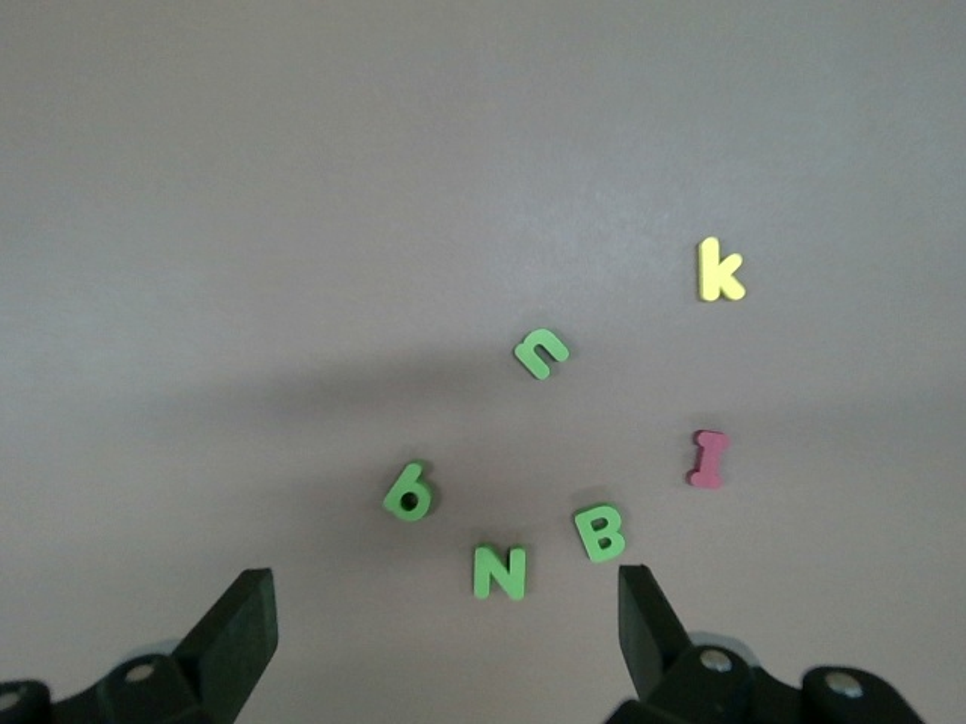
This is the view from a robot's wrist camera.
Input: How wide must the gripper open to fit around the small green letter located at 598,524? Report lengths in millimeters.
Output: 22 millimeters
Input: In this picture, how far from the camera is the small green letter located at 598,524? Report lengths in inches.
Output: 13.3 inches
